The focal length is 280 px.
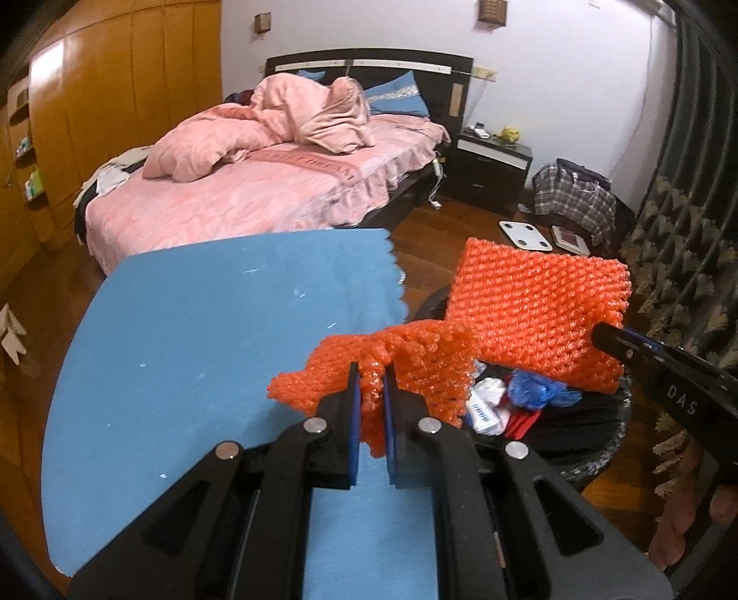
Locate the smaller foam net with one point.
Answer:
(406, 365)

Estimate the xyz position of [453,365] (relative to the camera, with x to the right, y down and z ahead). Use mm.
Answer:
(35, 26, 114)

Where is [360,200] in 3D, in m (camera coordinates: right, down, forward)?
(-0.039, -0.377, 0.996)

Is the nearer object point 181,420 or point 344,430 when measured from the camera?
point 344,430

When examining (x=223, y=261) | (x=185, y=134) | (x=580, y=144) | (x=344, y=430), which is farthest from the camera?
(x=580, y=144)

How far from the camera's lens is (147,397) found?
0.253 m

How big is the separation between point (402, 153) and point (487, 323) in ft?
4.208

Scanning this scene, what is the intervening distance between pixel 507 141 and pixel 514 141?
68 mm

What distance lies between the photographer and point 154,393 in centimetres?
25.9

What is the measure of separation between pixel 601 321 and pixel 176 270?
572 millimetres

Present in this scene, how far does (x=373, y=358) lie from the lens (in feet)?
0.376

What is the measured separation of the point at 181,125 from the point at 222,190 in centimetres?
72.8

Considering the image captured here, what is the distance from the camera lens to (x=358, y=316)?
368 millimetres

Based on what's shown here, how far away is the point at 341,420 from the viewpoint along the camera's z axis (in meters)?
0.080

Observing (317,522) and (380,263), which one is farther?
(380,263)

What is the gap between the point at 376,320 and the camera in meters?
0.365

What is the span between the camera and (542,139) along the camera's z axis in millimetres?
1493

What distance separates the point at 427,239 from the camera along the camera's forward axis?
142.9cm

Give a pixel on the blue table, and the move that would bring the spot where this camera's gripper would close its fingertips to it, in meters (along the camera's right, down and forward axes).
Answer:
(208, 346), offset (-0.207, 0.021, 0.185)
